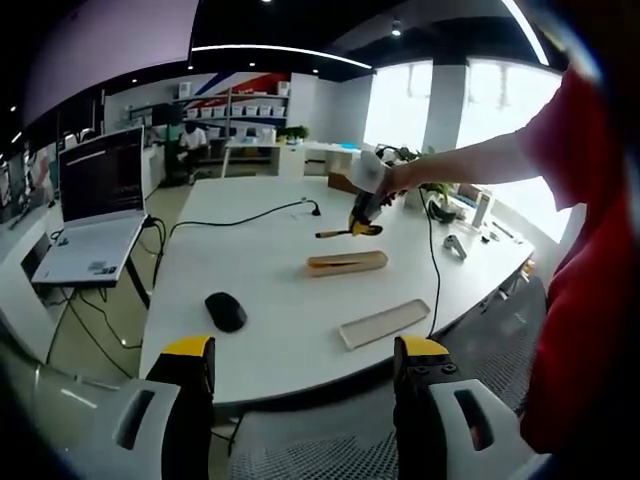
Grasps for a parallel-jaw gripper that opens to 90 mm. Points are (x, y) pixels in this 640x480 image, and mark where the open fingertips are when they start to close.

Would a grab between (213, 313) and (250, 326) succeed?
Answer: No

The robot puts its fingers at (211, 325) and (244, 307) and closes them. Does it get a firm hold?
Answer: Yes

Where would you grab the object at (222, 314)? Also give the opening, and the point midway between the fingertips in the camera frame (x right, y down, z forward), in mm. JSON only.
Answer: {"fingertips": [[207, 323], [242, 303]], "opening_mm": 87, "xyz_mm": [-172, 140, 379]}

